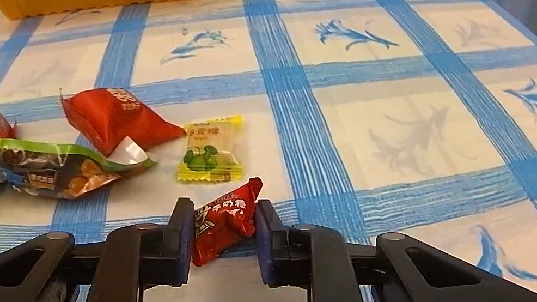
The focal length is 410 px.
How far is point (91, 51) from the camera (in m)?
0.319
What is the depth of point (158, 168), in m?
0.207
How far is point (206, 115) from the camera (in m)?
0.239
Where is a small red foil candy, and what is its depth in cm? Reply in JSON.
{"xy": [226, 221], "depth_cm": 13.8}
